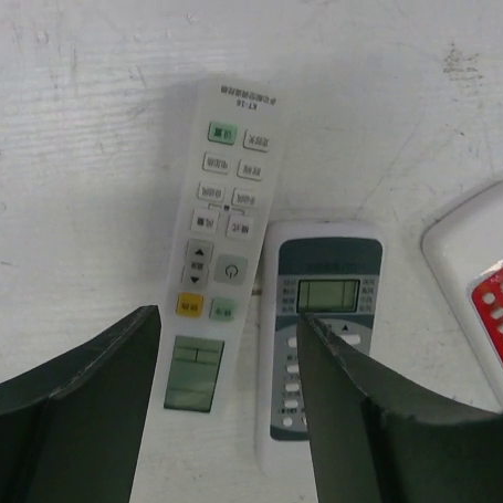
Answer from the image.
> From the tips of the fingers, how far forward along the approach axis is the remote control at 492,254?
Roughly 1.8 inches.
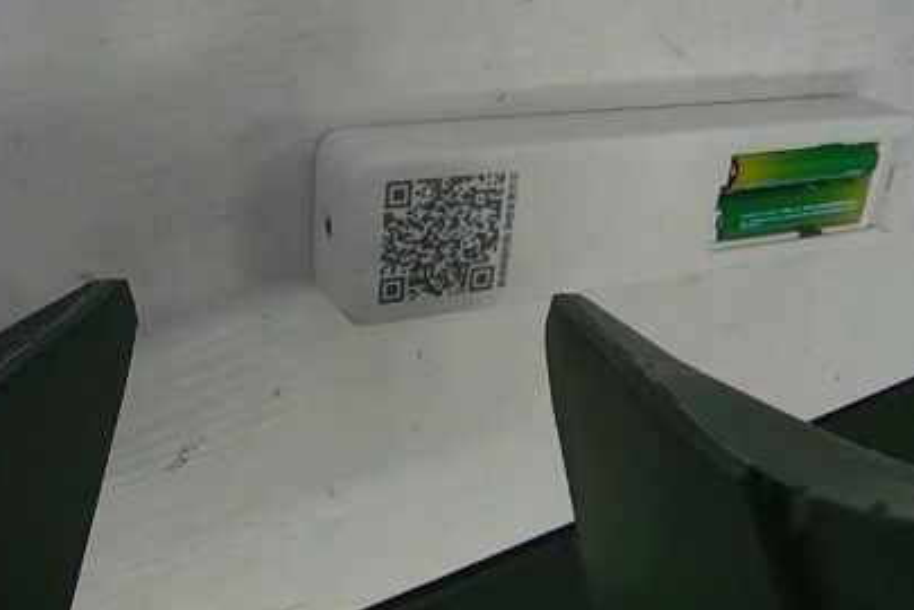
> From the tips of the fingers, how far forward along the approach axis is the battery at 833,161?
Roughly 2.4 inches.
